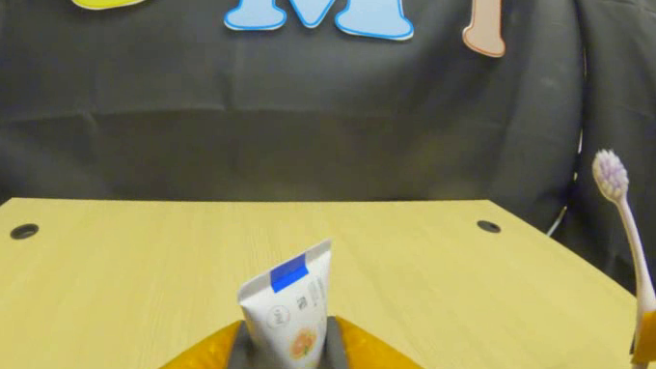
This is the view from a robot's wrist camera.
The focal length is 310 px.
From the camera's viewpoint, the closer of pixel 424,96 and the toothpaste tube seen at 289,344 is the toothpaste tube seen at 289,344.
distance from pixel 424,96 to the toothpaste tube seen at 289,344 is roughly 650 millimetres
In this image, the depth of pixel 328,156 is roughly 622 millimetres.
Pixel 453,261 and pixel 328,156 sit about 331 millimetres from each other.
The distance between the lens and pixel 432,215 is 660 millimetres.
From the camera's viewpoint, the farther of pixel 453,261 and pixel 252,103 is pixel 252,103.
